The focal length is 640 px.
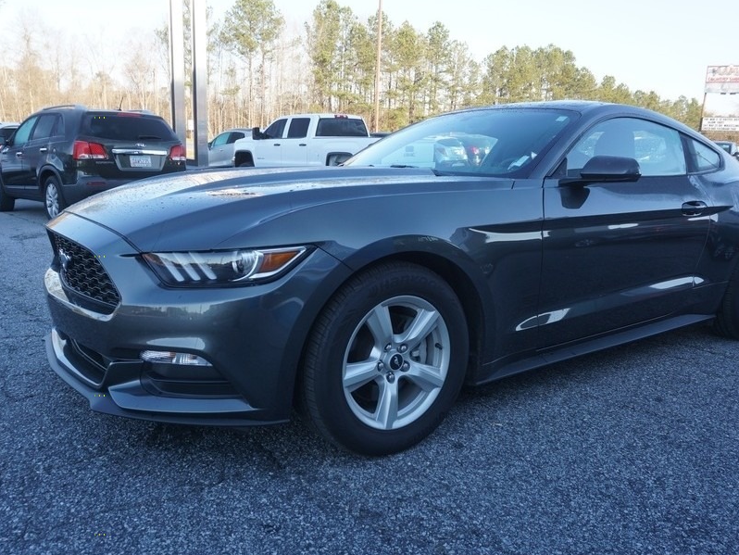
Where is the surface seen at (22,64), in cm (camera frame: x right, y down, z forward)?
(-2903, -1783, 5492)

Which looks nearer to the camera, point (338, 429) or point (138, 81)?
point (338, 429)

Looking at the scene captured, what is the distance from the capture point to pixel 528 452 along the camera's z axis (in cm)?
262

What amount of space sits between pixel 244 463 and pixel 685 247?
8.78ft

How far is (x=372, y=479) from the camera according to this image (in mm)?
2395

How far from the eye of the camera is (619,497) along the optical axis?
7.54 feet

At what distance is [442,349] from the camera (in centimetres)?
265

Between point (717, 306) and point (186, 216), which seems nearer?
point (186, 216)

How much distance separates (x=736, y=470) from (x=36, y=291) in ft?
16.2

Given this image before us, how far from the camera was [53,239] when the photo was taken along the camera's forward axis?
2.83 m

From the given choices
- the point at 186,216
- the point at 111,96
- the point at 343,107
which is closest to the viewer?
the point at 186,216

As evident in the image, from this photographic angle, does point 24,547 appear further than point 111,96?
No

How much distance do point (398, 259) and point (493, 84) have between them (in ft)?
227

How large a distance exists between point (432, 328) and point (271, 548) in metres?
1.04

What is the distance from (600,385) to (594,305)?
491mm

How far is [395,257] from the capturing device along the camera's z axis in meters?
2.49

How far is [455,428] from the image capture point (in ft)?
9.28

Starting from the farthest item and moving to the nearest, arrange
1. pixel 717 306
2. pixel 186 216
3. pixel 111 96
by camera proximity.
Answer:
pixel 111 96, pixel 717 306, pixel 186 216

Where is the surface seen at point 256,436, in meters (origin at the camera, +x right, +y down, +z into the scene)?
(-0.47, 0.67, 2.71)

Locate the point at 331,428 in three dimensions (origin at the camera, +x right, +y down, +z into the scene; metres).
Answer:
(-0.14, 0.56, 2.37)

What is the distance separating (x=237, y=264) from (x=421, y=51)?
2199 inches

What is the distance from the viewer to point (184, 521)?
212 cm

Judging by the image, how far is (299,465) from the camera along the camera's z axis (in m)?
2.48
